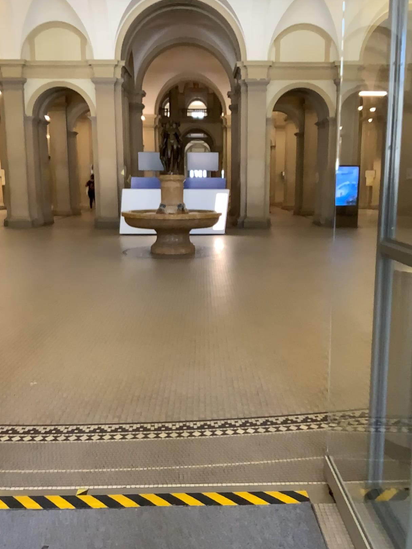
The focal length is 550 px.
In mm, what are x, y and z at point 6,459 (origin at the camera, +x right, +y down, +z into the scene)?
(-1025, 948, 2838)

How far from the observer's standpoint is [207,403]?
11.5 ft

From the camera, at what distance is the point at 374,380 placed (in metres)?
2.43

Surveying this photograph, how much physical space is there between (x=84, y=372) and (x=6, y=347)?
0.95 m

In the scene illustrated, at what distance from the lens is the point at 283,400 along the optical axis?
11.6ft

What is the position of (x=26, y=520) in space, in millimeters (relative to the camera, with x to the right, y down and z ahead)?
(-755, 1034, 2326)

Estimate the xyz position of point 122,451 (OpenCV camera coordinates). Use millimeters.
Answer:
(-435, 930, 2890)

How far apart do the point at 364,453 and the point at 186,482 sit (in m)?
0.94

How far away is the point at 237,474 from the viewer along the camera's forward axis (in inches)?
105

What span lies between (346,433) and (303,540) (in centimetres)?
101

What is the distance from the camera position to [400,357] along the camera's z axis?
11.5ft

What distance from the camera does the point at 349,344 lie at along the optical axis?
184 inches

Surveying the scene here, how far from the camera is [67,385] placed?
149 inches

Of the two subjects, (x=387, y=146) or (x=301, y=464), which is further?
(x=301, y=464)

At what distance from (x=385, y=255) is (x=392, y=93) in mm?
645

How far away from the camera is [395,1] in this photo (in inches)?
85.0

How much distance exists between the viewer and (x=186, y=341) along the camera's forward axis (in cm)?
476

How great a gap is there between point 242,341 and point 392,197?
2717 mm

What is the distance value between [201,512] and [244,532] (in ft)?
0.75
